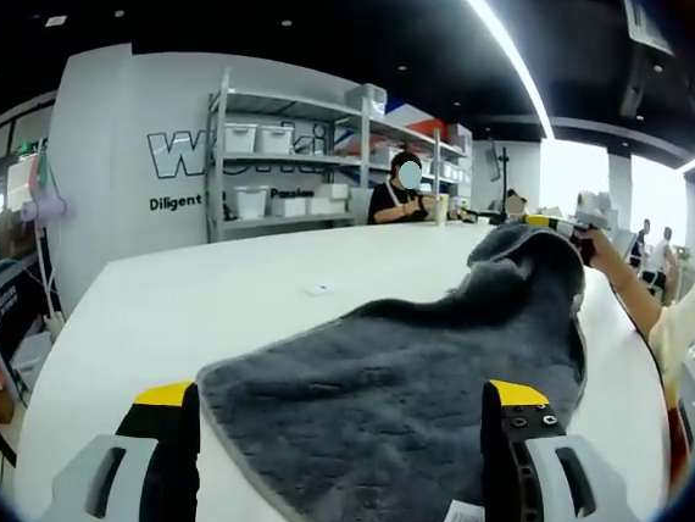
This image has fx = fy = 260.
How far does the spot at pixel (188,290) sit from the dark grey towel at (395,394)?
40.5 cm
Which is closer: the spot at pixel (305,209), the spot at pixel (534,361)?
the spot at pixel (534,361)
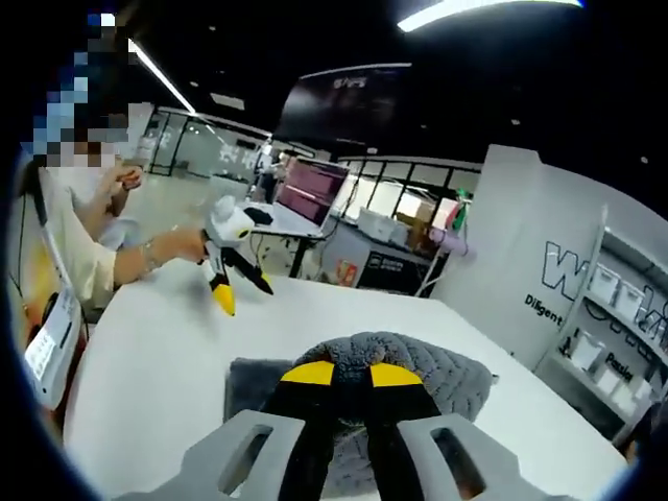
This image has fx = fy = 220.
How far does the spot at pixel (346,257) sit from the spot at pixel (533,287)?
222.9 cm
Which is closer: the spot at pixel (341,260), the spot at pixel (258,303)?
the spot at pixel (258,303)
